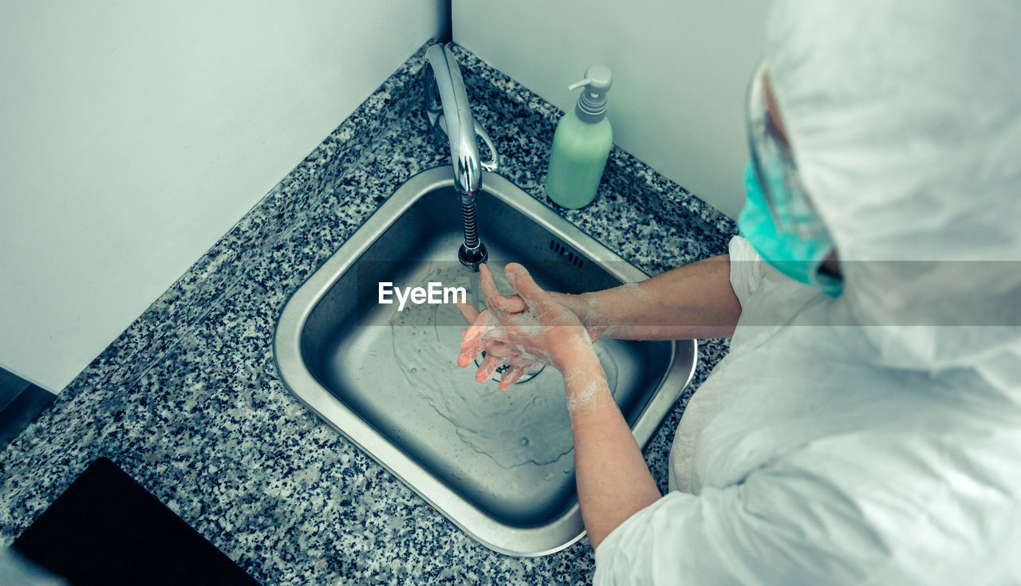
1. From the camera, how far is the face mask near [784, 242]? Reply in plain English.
The range from the camera to the face mask near [784, 242] is 20.3 in.
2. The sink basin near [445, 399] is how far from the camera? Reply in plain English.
The camera is separated from the sink basin near [445, 399] by 34.2 in.
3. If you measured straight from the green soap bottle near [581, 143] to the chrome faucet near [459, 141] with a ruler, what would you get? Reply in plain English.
The actual distance between the green soap bottle near [581, 143] and the chrome faucet near [459, 141] is close to 5.8 in.
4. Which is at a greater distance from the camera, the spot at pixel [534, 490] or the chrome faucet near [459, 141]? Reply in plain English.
Of the spot at pixel [534, 490] and the chrome faucet near [459, 141], the one farther from the camera is the spot at pixel [534, 490].
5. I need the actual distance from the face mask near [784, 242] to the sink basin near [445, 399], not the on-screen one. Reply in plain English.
The actual distance between the face mask near [784, 242] and the sink basin near [445, 399] is close to 18.9 in.
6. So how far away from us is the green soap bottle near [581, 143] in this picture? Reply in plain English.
Relative to the camera, the green soap bottle near [581, 143] sits at a depth of 29.3 in.
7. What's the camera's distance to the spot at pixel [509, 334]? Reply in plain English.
The depth at the spot at pixel [509, 334] is 30.1 in.
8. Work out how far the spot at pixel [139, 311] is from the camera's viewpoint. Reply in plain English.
Measured from the camera, the spot at pixel [139, 311] is 27.4 in away.
